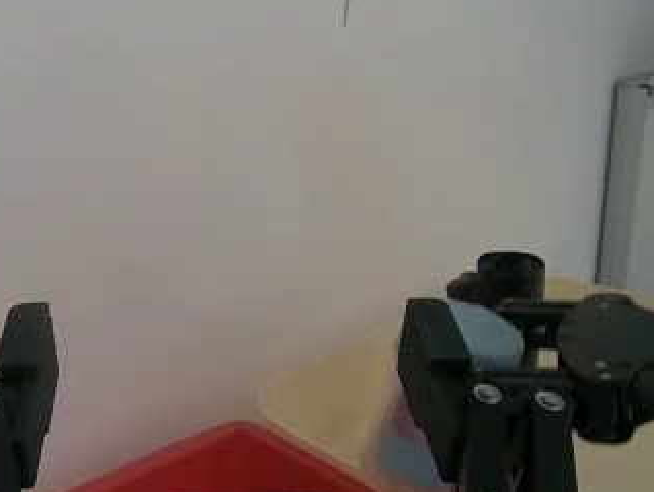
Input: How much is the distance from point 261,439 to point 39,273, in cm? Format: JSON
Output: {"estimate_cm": 18.1}
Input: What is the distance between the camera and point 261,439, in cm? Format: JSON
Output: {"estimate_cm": 51.7}
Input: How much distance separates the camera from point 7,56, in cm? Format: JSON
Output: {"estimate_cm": 39.4}
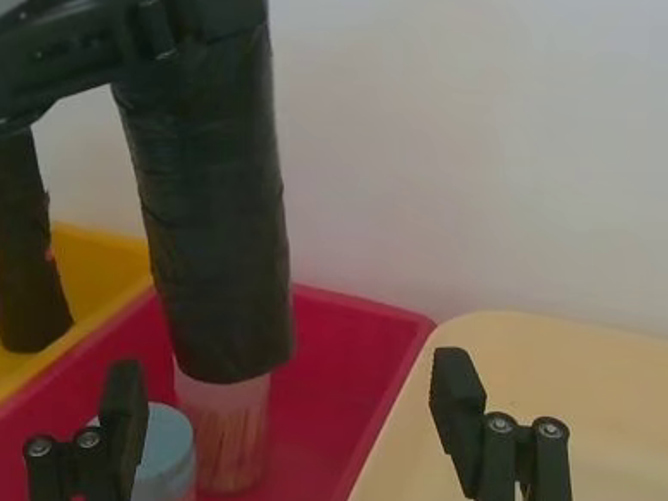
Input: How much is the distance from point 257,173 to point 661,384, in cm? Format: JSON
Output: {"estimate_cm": 29.4}
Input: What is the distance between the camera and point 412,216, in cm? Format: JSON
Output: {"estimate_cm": 44.6}
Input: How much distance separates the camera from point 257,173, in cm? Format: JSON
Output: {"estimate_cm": 20.4}
